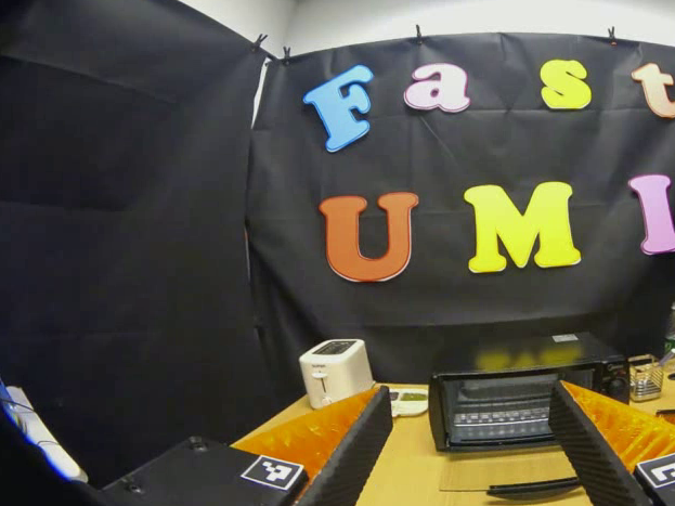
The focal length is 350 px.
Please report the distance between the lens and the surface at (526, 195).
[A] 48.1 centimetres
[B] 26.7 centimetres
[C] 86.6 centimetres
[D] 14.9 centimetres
[C] 86.6 centimetres

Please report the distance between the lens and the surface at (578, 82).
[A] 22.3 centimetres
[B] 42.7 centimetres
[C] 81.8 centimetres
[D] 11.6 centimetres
[C] 81.8 centimetres

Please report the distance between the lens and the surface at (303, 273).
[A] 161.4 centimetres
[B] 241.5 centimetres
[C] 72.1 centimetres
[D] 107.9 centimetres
[D] 107.9 centimetres

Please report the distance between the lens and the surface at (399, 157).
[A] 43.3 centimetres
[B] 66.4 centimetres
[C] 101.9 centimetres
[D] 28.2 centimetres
[C] 101.9 centimetres

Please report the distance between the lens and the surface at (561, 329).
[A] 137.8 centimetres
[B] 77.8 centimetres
[B] 77.8 centimetres

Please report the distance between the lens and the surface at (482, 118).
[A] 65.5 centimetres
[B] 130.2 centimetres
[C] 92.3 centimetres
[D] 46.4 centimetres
[C] 92.3 centimetres

